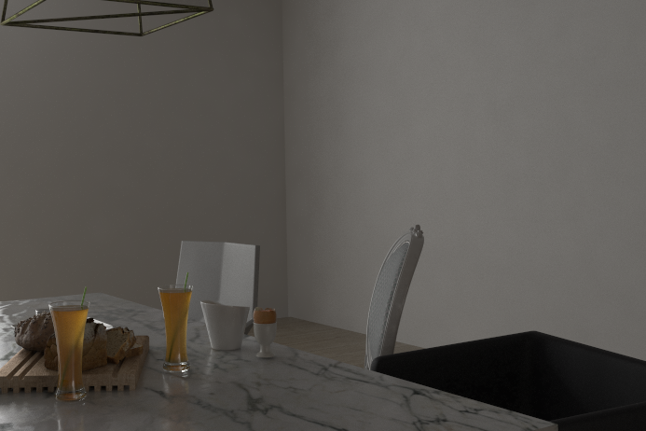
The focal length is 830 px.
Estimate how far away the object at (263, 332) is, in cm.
174.1
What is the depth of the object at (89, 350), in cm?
155.1
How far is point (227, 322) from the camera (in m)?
1.822
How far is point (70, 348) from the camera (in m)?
1.400
